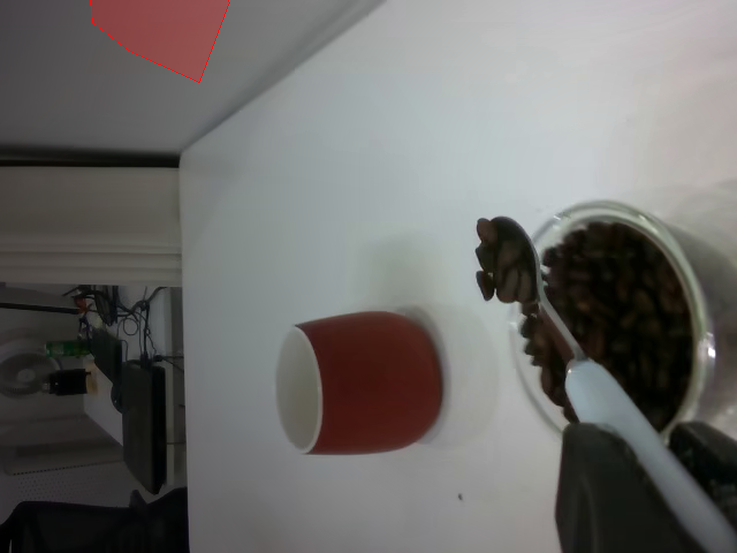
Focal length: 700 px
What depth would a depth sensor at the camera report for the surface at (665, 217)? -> roughly 0.300 m
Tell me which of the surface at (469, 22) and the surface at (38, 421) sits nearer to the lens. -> the surface at (469, 22)
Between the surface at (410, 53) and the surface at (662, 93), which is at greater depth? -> the surface at (410, 53)
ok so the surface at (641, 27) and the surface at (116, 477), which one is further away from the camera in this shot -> the surface at (116, 477)
